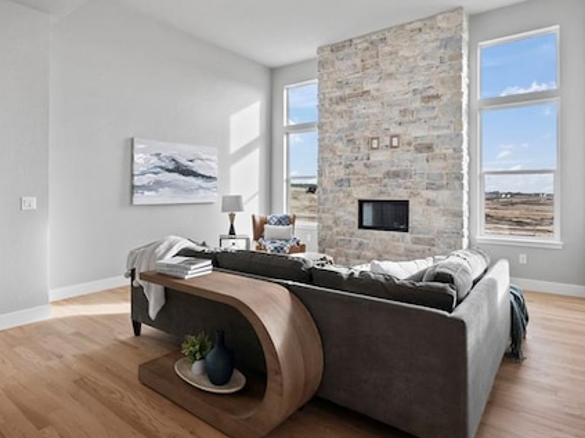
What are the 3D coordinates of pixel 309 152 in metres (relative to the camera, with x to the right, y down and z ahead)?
(0.27, -1.15, 6.70)

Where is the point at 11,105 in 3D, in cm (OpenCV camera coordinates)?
(-247, -100, 327)

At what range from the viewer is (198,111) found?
554 centimetres

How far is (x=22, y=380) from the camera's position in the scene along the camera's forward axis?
2428 millimetres

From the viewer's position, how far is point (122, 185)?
4.68 meters

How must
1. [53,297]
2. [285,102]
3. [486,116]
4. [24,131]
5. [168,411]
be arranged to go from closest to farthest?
1. [168,411]
2. [24,131]
3. [53,297]
4. [486,116]
5. [285,102]

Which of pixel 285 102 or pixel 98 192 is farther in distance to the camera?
pixel 285 102

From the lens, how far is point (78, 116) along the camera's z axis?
165 inches

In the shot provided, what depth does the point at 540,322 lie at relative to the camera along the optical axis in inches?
146

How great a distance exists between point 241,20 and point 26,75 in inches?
105

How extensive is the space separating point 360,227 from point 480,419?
376cm

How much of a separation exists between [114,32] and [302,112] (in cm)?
329

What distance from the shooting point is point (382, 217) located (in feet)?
18.2

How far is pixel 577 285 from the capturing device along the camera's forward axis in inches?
180

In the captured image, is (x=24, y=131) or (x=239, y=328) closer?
(x=239, y=328)

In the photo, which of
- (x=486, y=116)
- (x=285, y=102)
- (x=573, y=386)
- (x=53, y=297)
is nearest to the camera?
(x=573, y=386)

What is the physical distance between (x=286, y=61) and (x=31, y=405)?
594 cm

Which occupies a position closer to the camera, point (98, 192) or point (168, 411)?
point (168, 411)

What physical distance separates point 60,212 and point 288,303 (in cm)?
329

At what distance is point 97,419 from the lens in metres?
2.05

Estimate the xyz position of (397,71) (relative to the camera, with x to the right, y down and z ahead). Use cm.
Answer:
(140, -200, 524)

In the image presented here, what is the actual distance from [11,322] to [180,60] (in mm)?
3730

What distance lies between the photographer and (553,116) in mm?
4636
